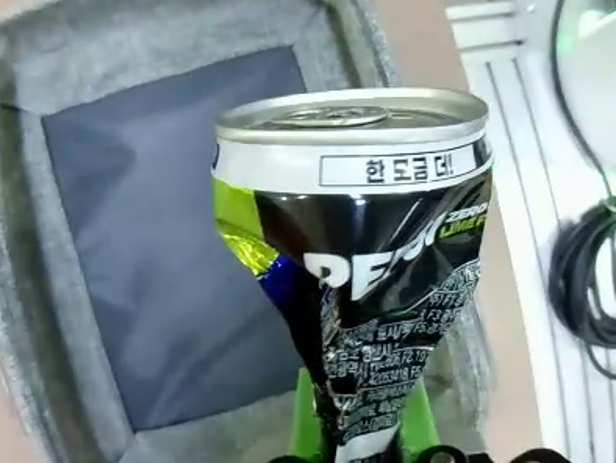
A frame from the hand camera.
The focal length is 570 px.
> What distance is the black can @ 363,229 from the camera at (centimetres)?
8.5
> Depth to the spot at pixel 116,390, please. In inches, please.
12.4
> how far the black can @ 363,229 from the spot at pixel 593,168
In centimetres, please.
49.4
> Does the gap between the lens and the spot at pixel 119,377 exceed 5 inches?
yes
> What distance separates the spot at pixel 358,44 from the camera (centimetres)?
29.7
